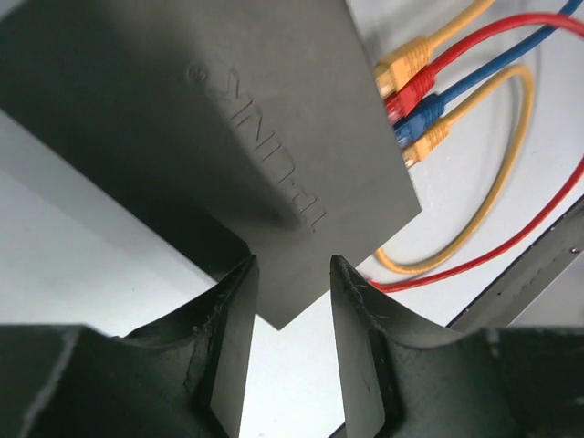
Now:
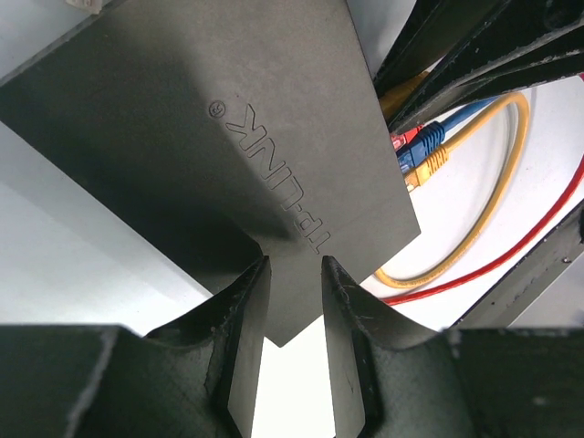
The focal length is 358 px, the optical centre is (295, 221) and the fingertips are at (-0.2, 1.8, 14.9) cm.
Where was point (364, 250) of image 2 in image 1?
[362, 229]
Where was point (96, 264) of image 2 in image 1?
[101, 252]
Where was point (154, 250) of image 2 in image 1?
[159, 236]
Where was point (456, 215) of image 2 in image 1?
[459, 198]
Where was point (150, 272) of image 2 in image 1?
[155, 260]
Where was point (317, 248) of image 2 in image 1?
[312, 226]
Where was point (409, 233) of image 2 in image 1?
[409, 210]
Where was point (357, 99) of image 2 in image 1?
[347, 64]
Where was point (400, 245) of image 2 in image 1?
[400, 224]
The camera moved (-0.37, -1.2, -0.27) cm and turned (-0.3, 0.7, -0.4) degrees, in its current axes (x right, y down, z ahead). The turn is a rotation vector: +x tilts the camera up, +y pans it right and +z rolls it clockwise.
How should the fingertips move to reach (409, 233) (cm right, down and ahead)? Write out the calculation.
In image 1: (409, 210)
Lens distortion: small
Corrected for the turn = (409, 210) rotated by (0.3, -0.7, 0.4) degrees = (404, 209)
Shift in y = 209 - 233 = -24 px
Pixels from centre = 209 - 221 = -12 px
Depth = (focal length * move down - pixels from centre * move ahead) / shift = (358 * (-1.2) - (-12) * (-0.27)) / (-24) = (-429.6 - 3.24) / (-24) = -432.84 / (-24) = 18.0 cm
Right of the camera = (x - centre x) * depth / focal length = (409 - 295) * 18.0 / 358 = 5.7 cm
Down from the camera = (y - centre y) * depth / focal length = (233 - 221) * 18.0 / 358 = 0.6 cm
From the fingertips = (right, down, depth) - fingertips = (5.7, 0.6, 18.0) - (-0.2, 1.8, 14.9) = (5.9, -1.2, 3.1) cm
If I closed now, would that point be between the fingertips? no
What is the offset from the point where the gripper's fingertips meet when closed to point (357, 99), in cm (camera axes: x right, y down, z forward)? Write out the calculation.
In image 1: (347, 64)
Lens distortion: small
Corrected for the turn = (347, 64) rotated by (0.3, -0.7, 0.4) degrees = (344, 62)
Shift in y = 62 - 99 = -37 px
Pixels from centre = 62 - 221 = -159 px
Depth = (focal length * move down - pixels from centre * move ahead) / shift = (358 * (-1.2) - (-159) * (-0.27)) / (-37) = (-429.6 - 42.93) / (-37) = -472.53 / (-37) = 12.8 cm
Right of the camera = (x - centre x) * depth / focal length = (357 - 295) * 12.8 / 358 = 2.2 cm
Down from the camera = (y - centre y) * depth / focal length = (99 - 221) * 12.8 / 358 = -4.4 cm
From the fingertips = (right, down, depth) - fingertips = (2.2, -4.4, 12.8) - (-0.2, 1.8, 14.9) = (2.4, -6.2, -2.1) cm
If I closed now, would that point be between the fingertips? no
